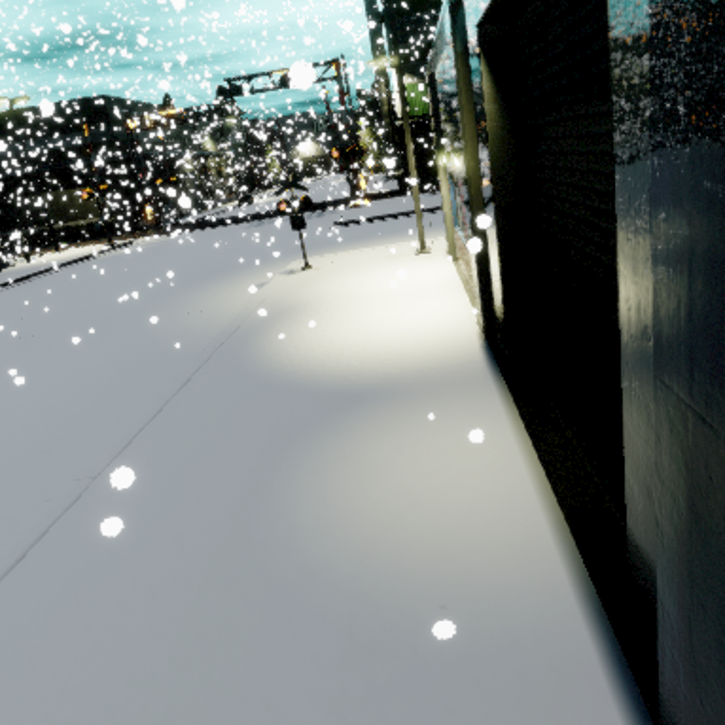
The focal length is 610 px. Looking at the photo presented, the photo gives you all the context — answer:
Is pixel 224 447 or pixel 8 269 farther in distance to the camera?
pixel 8 269

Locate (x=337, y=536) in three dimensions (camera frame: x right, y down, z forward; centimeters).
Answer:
(-20, 151, 531)

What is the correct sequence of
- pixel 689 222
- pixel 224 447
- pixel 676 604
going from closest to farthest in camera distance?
1. pixel 689 222
2. pixel 676 604
3. pixel 224 447

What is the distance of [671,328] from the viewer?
83.5 inches

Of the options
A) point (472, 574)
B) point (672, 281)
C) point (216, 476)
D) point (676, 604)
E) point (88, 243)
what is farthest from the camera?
point (88, 243)

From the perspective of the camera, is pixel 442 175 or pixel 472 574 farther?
pixel 442 175

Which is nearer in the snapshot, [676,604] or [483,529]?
[676,604]

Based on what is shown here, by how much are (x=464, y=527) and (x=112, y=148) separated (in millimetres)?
53989

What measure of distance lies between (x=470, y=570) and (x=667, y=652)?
2.02 metres

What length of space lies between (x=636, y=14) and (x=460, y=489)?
163 inches

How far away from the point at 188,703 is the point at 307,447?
135 inches

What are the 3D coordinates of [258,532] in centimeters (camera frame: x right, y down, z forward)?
(-94, 155, 560)

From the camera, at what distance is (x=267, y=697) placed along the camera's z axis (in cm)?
384

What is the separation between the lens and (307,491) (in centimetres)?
613

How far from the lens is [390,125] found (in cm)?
4785

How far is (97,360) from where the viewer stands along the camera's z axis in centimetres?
1373

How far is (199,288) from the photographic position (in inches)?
815

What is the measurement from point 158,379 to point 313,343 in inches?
120

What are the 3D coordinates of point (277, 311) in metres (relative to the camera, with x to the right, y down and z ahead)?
(-1.96, -1.21, 14.23)

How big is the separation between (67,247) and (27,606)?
45.0m

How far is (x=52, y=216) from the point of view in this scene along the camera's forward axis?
1910 inches

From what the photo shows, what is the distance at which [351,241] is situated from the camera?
26.1 metres

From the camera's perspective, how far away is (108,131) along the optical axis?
50.4m
